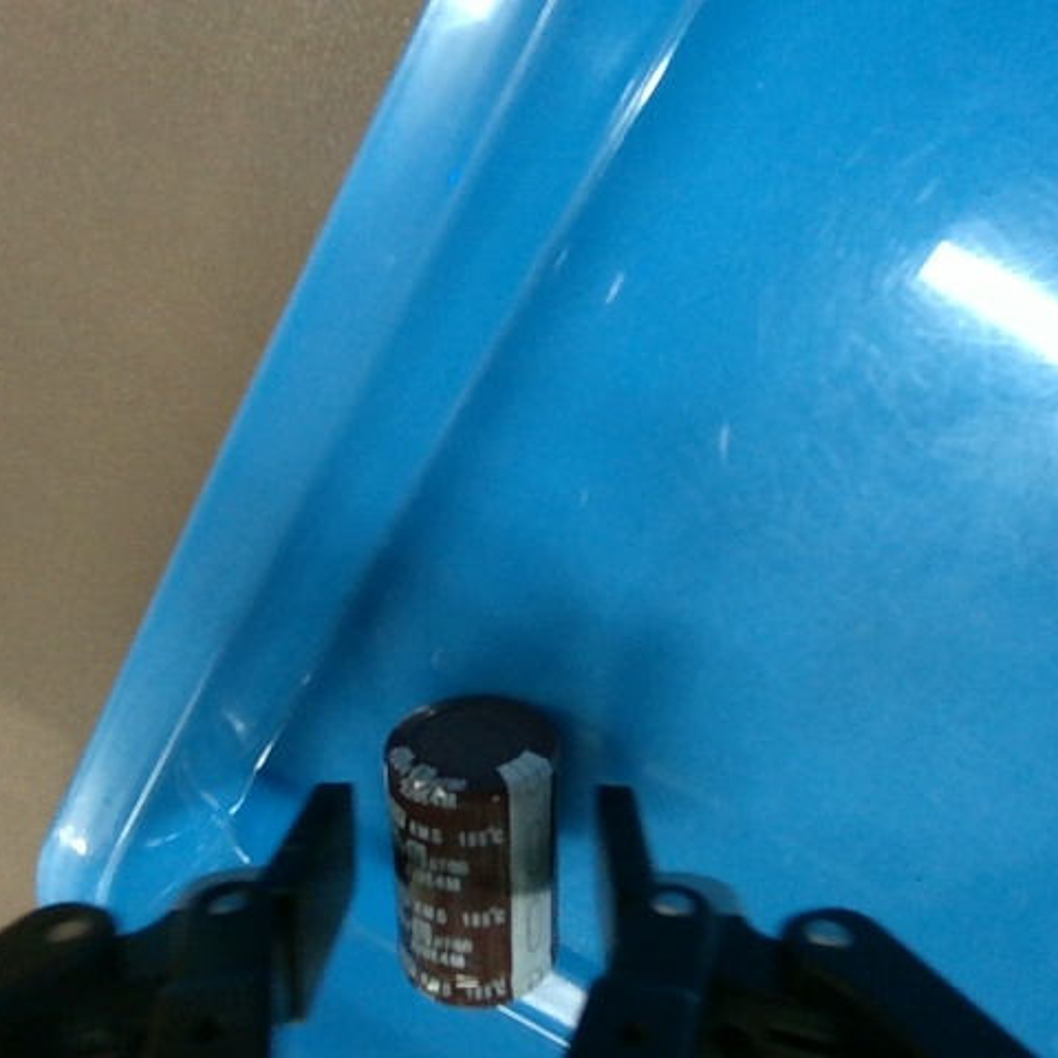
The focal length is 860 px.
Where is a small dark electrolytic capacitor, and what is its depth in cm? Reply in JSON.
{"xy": [470, 761], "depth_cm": 13.6}
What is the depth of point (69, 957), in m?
0.103
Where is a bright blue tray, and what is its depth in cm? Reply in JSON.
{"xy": [735, 397], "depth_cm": 13.3}
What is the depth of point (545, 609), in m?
0.149
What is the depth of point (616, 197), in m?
0.124
